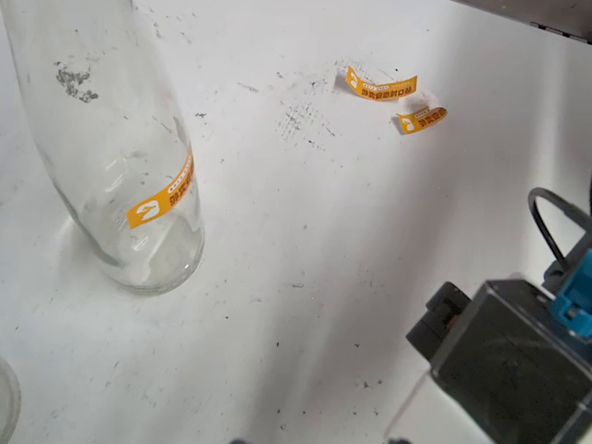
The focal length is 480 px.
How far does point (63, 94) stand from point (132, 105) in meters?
0.028

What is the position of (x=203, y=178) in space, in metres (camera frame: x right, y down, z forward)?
(-0.076, -0.035, 0.408)

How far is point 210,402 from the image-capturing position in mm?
327

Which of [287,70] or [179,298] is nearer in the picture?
[179,298]

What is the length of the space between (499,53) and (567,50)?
82 millimetres

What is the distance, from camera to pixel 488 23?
1.733ft

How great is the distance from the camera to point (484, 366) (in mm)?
104

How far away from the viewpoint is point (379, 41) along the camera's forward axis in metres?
0.502

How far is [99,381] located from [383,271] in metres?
0.209

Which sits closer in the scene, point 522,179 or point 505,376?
point 505,376

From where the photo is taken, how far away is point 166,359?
338mm

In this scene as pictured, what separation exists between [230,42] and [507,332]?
0.443m

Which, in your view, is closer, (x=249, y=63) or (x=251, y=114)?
(x=251, y=114)

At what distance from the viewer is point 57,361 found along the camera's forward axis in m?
0.334

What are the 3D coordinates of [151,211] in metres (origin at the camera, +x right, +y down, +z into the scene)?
(-0.078, -0.006, 0.267)

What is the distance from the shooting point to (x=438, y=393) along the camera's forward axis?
111 millimetres

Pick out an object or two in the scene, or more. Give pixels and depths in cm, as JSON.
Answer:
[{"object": "orange label", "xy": [160, 198], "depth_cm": 26.5}]

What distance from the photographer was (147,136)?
0.775ft
